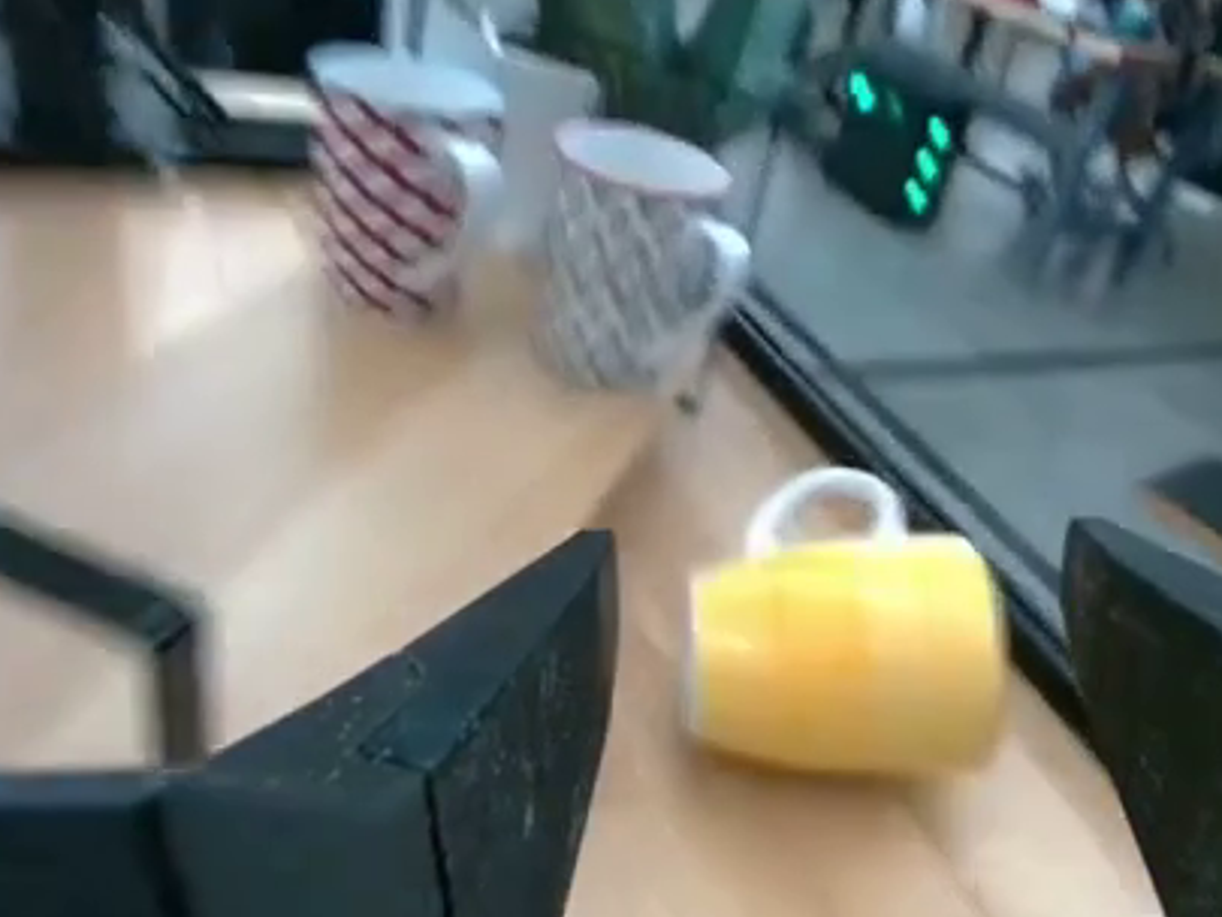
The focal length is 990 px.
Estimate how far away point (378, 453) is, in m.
0.377
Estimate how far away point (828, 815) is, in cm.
34.5
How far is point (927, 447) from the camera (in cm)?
214.9
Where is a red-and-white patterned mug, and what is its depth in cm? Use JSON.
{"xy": [408, 113], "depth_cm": 40.8}
